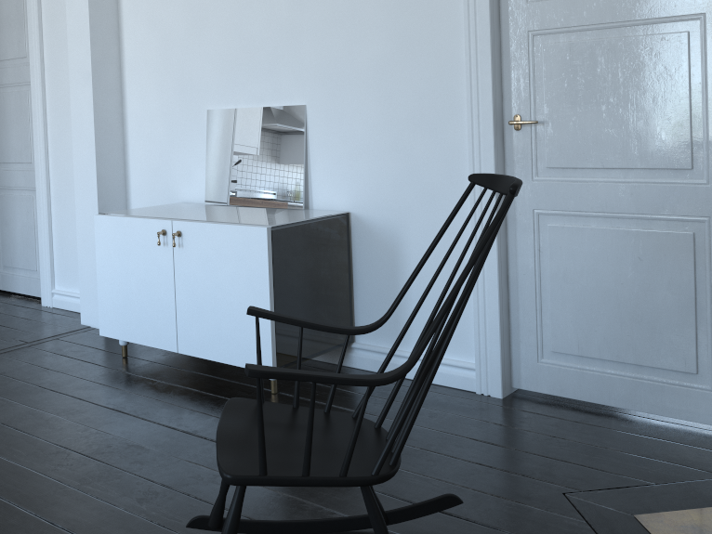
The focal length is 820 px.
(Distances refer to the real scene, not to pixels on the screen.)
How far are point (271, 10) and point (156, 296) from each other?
1.49 metres

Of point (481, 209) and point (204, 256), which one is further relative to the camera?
point (204, 256)

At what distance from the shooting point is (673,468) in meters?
2.77

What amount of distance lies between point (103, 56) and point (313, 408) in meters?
3.38

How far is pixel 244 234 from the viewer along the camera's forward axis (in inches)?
137

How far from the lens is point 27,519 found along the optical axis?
261cm

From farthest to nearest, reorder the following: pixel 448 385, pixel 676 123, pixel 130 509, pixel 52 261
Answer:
pixel 52 261 → pixel 448 385 → pixel 676 123 → pixel 130 509

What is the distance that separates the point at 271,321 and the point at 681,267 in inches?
63.5

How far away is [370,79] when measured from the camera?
3.62 m

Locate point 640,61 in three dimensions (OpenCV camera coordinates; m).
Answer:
(1.05, -0.75, 2.93)

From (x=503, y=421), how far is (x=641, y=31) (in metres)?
1.55

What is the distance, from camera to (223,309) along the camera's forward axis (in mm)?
3624

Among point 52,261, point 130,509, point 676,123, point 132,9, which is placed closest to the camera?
point 130,509

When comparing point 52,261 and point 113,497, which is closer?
point 113,497

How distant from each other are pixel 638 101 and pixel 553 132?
355 mm

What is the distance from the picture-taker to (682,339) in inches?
120

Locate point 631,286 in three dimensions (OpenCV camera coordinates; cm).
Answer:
(103, 7, 312)

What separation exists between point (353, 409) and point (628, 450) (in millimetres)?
1064

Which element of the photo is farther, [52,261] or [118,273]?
[52,261]

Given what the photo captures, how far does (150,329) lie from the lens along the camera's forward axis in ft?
13.0

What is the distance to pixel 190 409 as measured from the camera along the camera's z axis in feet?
11.4

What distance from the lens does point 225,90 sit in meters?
4.20

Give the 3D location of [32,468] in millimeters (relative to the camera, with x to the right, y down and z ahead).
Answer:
(-1115, 686, 2968)
